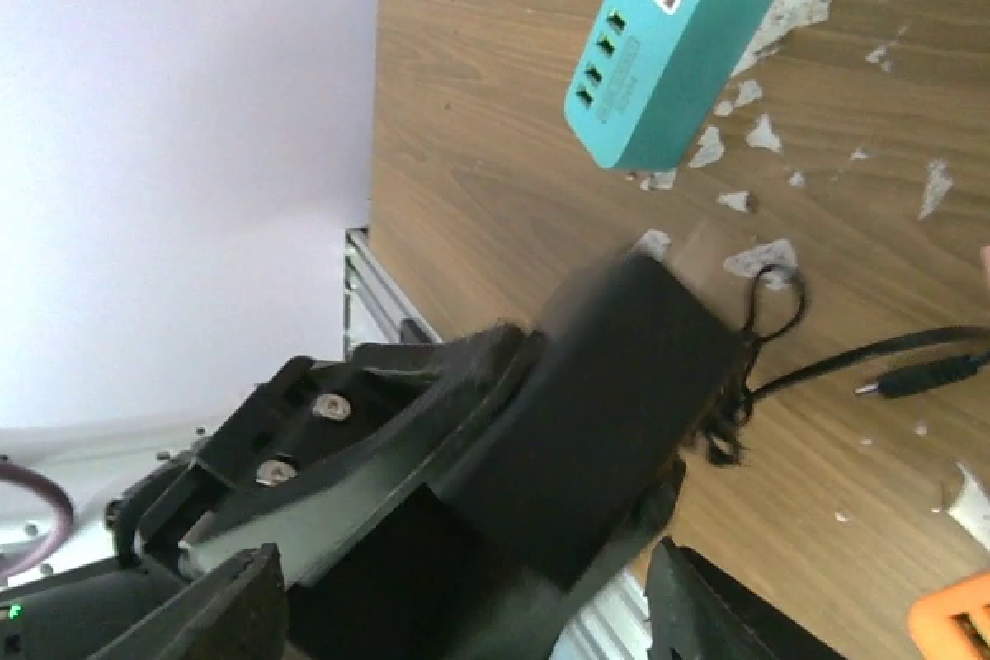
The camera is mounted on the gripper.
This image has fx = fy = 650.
- A tight bounding box around the orange power strip must grow to also include the teal socket block located at (677, 25). Which side edge has to be pushed outward, the left or right one?
= left
- Would a small pan to the left move the teal socket block located at (677, 25) closer to the edge of the picture?
= yes
- Taking the top-left corner as the origin, which would have the minimum y pixel coordinate, the orange power strip or the teal socket block located at (677, 25)?
= the teal socket block
- Gripper's leading side when heading for the orange power strip, camera view: left or right?
= right
